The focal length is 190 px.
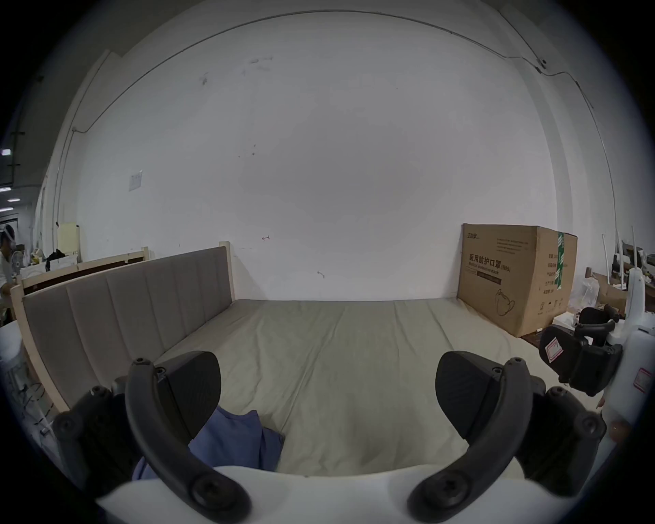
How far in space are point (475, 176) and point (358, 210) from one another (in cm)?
87.0

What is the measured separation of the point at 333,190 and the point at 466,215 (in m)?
0.88

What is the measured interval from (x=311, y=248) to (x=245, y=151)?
0.76 meters

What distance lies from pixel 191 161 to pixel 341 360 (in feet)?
5.01

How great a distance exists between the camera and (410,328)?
2.554 ft

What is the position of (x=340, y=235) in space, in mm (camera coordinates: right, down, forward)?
(76, -156, 1102)

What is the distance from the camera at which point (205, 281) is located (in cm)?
86.7

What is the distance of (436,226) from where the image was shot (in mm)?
1062

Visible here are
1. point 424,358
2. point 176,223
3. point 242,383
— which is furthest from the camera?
point 176,223

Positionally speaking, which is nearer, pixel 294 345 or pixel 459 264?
pixel 294 345

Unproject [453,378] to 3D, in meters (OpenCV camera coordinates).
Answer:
(0.056, 0.052, 0.065)

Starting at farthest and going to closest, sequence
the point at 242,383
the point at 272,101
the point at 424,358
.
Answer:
the point at 272,101 > the point at 424,358 > the point at 242,383

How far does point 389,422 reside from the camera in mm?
335

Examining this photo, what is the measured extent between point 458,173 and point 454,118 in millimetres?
436

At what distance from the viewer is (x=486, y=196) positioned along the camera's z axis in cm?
99.5

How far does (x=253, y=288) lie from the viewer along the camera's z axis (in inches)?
46.50

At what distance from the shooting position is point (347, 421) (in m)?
0.35

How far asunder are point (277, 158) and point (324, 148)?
29.0 centimetres

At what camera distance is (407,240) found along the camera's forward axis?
1.09 meters

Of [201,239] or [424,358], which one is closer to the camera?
[424,358]

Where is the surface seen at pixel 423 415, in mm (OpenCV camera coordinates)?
(231, 368, 334)

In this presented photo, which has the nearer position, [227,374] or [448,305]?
[227,374]

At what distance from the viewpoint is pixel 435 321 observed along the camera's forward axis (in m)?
0.82
